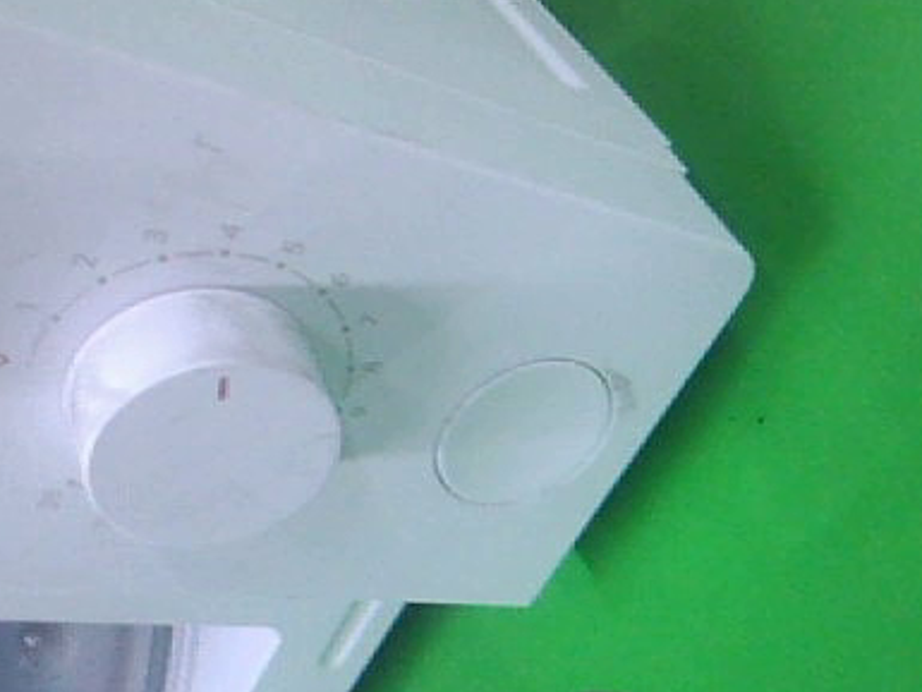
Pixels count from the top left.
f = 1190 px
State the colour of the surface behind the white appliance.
The surface is bright green.
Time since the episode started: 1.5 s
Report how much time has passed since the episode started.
1.5 s have passed since the episode started.
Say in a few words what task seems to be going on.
Possibly operating an appliance's controls
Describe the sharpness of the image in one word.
Blurry
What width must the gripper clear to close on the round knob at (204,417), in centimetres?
3.4 cm
